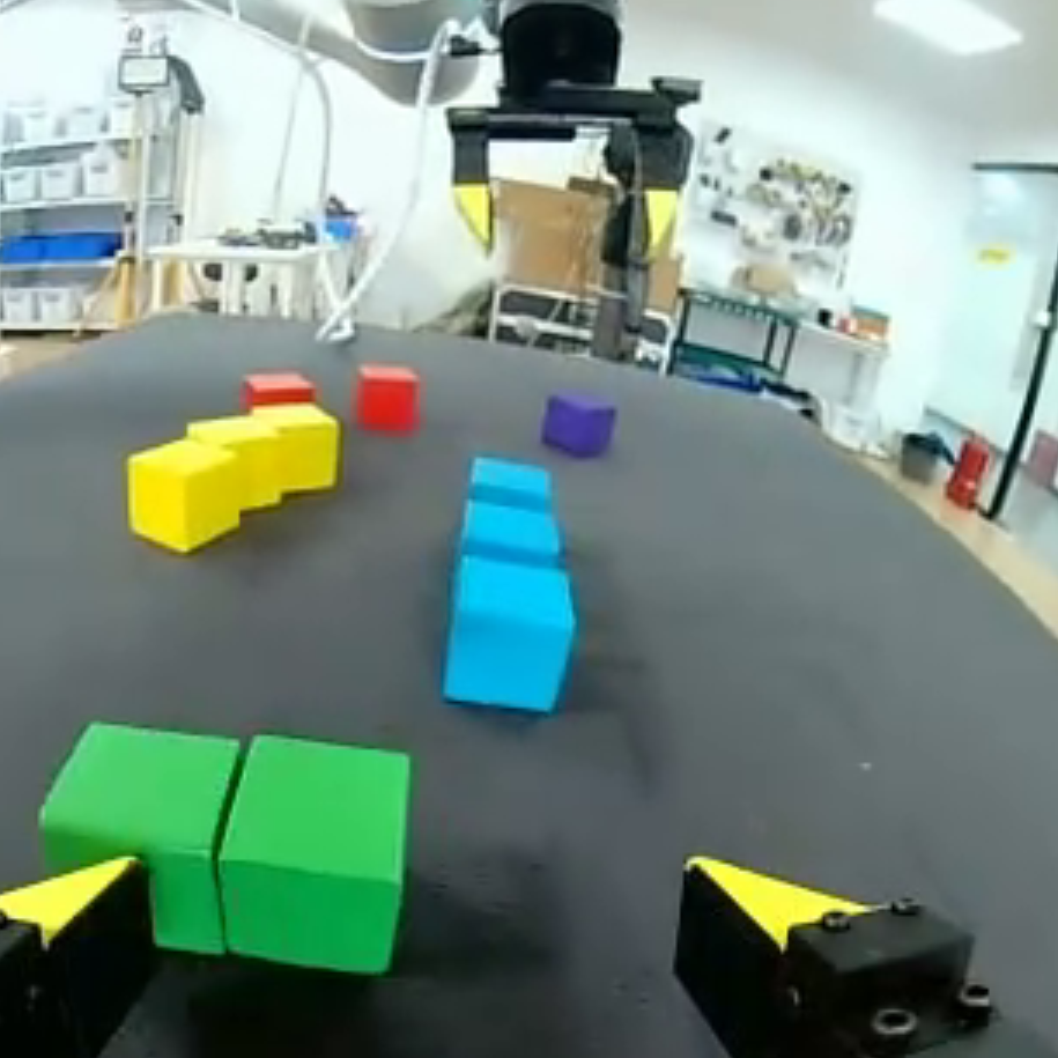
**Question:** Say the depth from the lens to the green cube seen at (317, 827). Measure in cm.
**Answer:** 11 centimetres

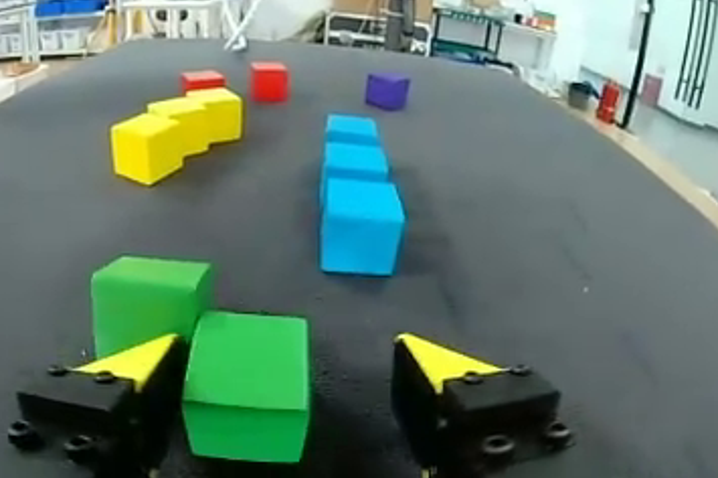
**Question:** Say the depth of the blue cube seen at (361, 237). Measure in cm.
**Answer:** 17 centimetres

